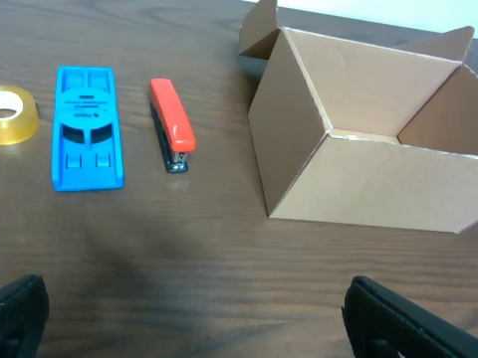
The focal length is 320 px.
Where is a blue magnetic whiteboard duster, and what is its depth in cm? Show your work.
Pixel: (86, 137)
Endpoints: (54, 128), (119, 128)
Span in the image = 119 - 54 = 65 px
Physical span ≈ 5.1 cm
Distance = focal length × physical span / span in the image = 320 × 5.1 / 65 = 25.1 cm
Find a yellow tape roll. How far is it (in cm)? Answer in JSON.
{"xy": [6, 130], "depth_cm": 25.7}
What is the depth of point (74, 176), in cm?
24.6
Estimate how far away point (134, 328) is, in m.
0.196
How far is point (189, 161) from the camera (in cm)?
29.3
